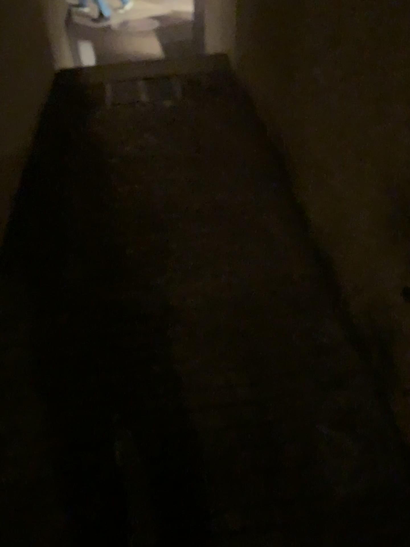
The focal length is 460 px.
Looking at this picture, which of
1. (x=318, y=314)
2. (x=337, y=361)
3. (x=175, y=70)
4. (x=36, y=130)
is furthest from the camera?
(x=175, y=70)

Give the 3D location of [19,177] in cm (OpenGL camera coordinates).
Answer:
(-92, 45, -229)

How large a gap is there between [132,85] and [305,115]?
72.1 inches

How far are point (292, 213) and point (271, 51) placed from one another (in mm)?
777

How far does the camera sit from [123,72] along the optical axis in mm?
3398

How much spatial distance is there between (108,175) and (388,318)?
157 centimetres

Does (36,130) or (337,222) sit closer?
(337,222)

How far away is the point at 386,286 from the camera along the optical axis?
1.27m

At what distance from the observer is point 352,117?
1.33 meters

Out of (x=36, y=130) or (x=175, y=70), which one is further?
(x=175, y=70)

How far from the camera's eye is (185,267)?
183 centimetres

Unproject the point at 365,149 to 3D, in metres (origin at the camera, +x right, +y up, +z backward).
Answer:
(0.45, 0.33, -1.27)

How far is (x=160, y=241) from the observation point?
76.9 inches

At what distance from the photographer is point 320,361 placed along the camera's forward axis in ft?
4.85

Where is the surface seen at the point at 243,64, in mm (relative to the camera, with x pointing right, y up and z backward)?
(238, 1231, -2785)

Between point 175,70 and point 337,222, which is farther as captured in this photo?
point 175,70

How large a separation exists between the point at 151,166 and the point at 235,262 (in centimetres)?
84

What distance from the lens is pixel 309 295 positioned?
1.70 m

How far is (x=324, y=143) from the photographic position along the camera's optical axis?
5.23ft

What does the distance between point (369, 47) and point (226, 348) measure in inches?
38.1

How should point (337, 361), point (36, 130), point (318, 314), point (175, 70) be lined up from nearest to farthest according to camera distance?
point (337, 361) < point (318, 314) < point (36, 130) < point (175, 70)

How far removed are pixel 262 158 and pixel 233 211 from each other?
48 cm

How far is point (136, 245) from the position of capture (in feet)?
6.36
